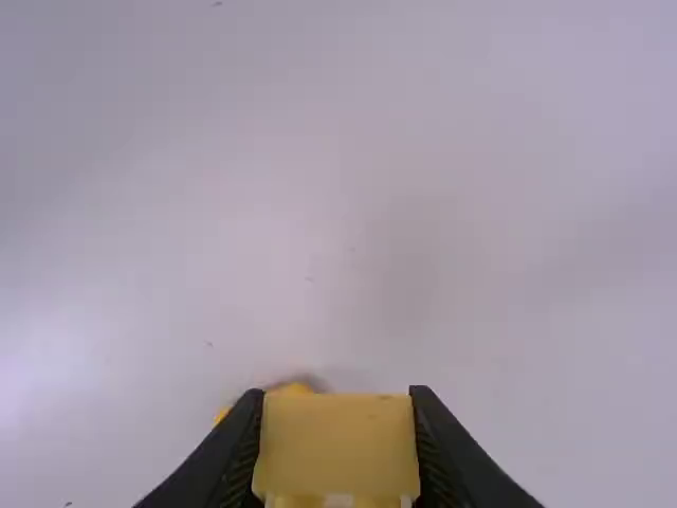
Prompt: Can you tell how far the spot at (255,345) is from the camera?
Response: 8.9 in

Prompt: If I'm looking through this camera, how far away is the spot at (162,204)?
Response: 8.9 in

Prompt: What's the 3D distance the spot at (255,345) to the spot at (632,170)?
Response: 8.3 in

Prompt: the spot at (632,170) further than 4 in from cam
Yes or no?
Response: yes

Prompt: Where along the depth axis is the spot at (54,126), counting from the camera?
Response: 9.0 in

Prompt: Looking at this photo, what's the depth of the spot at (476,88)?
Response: 8.1 in

